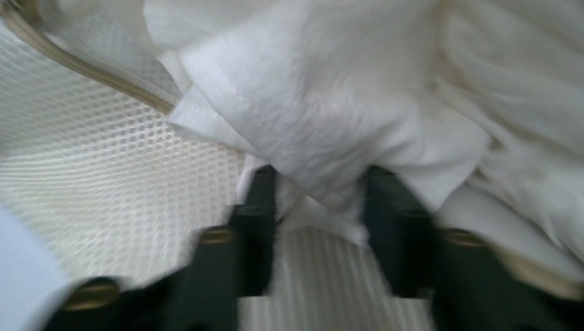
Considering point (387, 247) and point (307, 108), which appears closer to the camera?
point (387, 247)

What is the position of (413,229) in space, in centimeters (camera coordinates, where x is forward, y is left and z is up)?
(7.1, -2.9, -1.5)

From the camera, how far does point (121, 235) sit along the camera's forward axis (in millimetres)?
121

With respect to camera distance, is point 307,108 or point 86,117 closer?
point 307,108

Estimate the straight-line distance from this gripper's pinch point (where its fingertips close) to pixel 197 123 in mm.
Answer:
50

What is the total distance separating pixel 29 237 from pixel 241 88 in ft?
0.35

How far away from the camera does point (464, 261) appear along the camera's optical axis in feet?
0.20

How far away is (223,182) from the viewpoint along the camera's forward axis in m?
0.11

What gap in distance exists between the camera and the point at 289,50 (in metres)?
0.10

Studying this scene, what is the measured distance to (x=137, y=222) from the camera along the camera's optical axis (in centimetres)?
12.3

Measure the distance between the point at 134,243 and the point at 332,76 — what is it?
3.96 inches

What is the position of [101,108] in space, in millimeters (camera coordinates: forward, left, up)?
(136, 87, 26)

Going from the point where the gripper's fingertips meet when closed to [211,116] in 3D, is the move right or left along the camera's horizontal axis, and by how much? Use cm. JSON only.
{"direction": "left", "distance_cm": 3.9}

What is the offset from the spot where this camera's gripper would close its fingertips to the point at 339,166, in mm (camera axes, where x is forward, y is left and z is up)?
(-6, -8, 6)

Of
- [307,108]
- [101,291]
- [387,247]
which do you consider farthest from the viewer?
[307,108]

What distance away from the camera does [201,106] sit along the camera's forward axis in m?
0.12

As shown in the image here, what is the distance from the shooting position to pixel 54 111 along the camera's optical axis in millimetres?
135

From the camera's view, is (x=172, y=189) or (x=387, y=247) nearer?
(x=387, y=247)

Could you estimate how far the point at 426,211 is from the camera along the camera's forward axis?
0.07 metres

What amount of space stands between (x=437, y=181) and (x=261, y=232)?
74 mm

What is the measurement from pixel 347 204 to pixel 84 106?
0.12 m

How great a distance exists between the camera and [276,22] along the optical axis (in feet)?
0.33

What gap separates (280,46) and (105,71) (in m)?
0.09

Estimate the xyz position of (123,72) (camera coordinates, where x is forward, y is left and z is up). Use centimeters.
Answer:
(13.7, 7.8, 4.3)

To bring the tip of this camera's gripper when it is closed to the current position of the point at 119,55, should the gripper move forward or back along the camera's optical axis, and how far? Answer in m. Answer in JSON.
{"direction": "forward", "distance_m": 0.026}

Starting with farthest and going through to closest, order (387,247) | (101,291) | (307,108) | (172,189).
(172,189) > (307,108) > (387,247) > (101,291)
